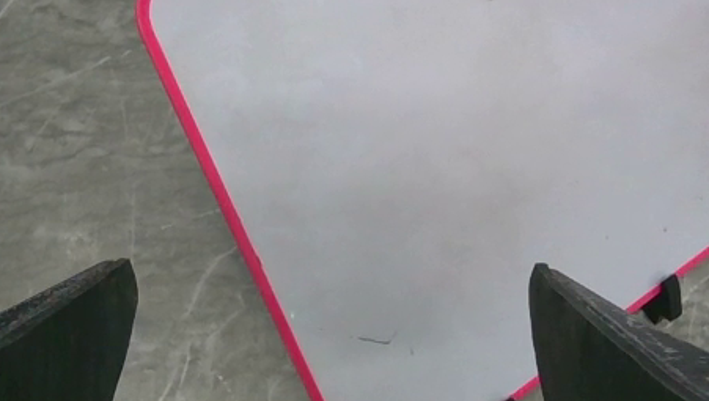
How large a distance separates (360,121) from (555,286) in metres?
0.230

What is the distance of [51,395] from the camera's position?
108 mm

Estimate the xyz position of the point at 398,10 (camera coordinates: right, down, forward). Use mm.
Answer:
(23, -99, 352)

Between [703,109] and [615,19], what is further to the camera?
[703,109]

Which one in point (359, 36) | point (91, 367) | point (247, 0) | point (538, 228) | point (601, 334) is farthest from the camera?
point (538, 228)

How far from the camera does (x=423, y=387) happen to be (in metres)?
0.380

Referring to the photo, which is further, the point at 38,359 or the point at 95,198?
the point at 95,198

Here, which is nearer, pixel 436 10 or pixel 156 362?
pixel 436 10

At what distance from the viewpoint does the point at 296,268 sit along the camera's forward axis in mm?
340

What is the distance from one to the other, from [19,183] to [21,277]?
64 mm

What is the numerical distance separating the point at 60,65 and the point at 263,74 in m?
0.229

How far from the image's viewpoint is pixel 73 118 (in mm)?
465

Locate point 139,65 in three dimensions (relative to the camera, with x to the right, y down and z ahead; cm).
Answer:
(-15.5, -9.8, 49.0)

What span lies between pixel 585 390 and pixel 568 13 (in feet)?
1.106

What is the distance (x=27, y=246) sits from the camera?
427 millimetres

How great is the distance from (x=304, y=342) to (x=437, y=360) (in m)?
0.084

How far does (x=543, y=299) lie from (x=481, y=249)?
255 mm

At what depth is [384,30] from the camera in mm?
349

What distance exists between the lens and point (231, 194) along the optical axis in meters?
0.322

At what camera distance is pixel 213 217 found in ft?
1.493

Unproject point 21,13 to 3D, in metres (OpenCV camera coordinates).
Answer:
(-0.241, -0.135, 0.490)

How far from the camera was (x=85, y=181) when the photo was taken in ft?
1.474

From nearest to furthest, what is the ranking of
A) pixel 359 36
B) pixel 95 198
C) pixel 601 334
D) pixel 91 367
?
pixel 601 334, pixel 91 367, pixel 359 36, pixel 95 198
